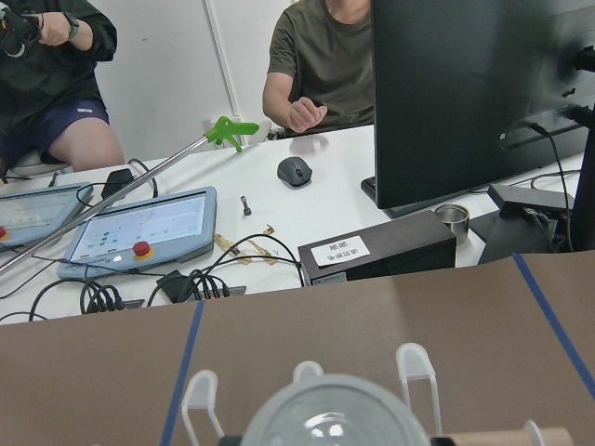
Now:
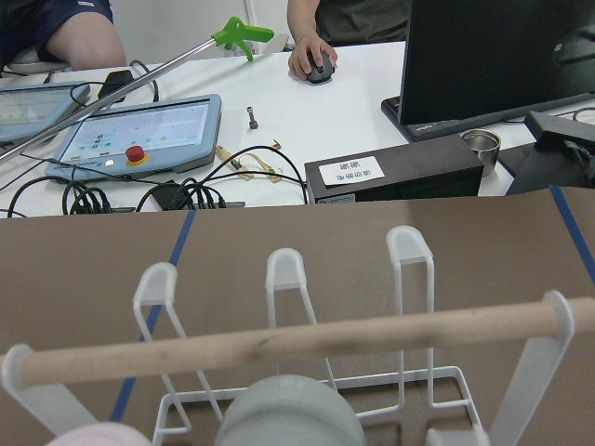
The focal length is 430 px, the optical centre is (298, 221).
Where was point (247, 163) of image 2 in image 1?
[245, 249]
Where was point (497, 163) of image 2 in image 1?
[469, 230]
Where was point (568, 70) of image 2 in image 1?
[516, 152]
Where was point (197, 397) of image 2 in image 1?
out of view
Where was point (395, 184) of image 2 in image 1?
[380, 260]
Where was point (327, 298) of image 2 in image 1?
[330, 374]
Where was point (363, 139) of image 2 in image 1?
[348, 218]
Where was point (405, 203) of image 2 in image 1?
[391, 278]
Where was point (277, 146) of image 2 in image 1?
[270, 230]
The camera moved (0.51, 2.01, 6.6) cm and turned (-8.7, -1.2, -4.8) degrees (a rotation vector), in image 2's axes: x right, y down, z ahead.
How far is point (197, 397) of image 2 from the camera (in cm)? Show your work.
Match in image 1: out of view, so can't triangulate
Depth by eye ≈ 33.2 cm
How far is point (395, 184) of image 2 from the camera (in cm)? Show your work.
Match in image 1: (380, 260)
Lens distortion: small
Corrected for the turn = (380, 260) rotated by (8.7, 1.2, 4.8) degrees = (388, 202)
Parallax in y = 202 - 184 = 18 px
Pixels from centre = 202 - 221 = -19 px
Depth = (focal length · move down - pixels from centre · move ahead) / parallax = (430 · 2.01 - (-19) · 6.6) / 18 = (864.3 - (-125.4)) / 18 = 989.7 / 18 = 55.0 cm
